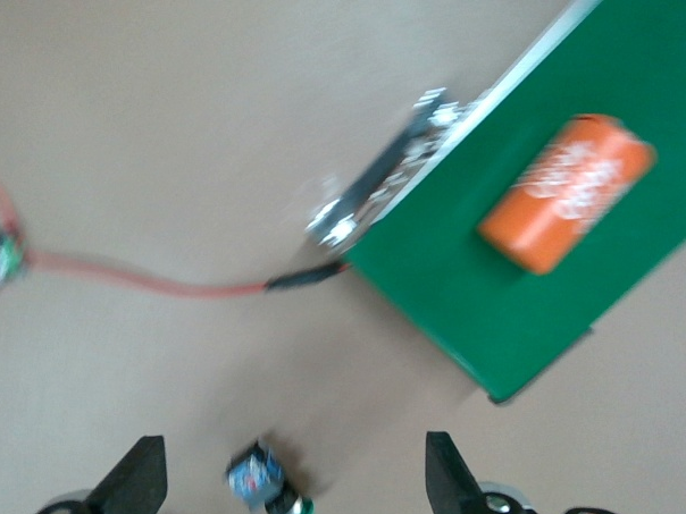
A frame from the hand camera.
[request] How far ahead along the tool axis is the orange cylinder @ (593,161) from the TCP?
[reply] 89 mm forward.
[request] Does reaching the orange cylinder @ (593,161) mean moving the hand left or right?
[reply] Right, as far as I can tell.
